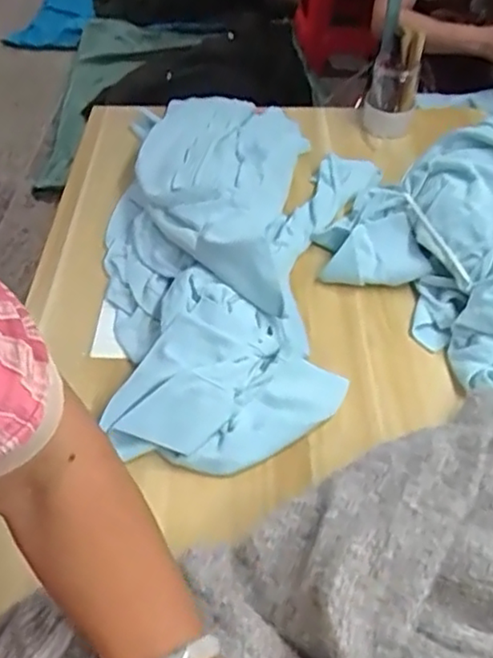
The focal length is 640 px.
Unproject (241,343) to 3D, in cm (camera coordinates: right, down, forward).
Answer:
(-0.5, 1.5, 68.3)

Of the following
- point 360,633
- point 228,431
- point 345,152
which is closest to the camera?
point 360,633

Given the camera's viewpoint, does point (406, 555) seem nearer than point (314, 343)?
Yes

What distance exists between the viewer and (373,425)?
0.695m

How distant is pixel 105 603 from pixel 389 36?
2.944 feet

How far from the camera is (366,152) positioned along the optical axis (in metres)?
1.056

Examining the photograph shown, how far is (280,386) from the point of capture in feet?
2.285

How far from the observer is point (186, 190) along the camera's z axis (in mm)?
803

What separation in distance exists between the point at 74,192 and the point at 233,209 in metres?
0.425

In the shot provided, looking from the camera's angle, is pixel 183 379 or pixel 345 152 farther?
pixel 345 152

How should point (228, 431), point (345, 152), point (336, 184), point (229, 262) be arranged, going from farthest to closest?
point (345, 152) > point (336, 184) > point (229, 262) > point (228, 431)

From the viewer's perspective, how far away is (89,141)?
1.077 m

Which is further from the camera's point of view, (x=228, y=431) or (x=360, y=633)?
(x=228, y=431)

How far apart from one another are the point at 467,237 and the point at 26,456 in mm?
592

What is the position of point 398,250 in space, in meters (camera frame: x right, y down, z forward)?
(0.191, -0.099, 0.806)

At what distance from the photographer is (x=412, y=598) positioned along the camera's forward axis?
446 millimetres

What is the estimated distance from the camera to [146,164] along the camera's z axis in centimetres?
91.6

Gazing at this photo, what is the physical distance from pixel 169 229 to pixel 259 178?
17.7 cm

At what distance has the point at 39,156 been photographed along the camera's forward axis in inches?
89.44

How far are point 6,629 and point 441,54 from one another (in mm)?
1278

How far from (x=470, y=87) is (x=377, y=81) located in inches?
16.86

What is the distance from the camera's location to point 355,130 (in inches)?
42.05

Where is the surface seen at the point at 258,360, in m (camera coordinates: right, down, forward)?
(0.013, 0.033, 0.696)
